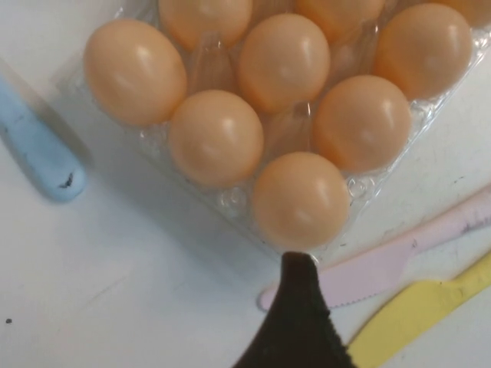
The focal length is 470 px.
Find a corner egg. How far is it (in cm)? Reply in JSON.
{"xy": [215, 129], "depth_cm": 20.1}
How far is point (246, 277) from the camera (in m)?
0.251
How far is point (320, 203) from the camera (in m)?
0.195
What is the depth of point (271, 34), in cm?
20.6
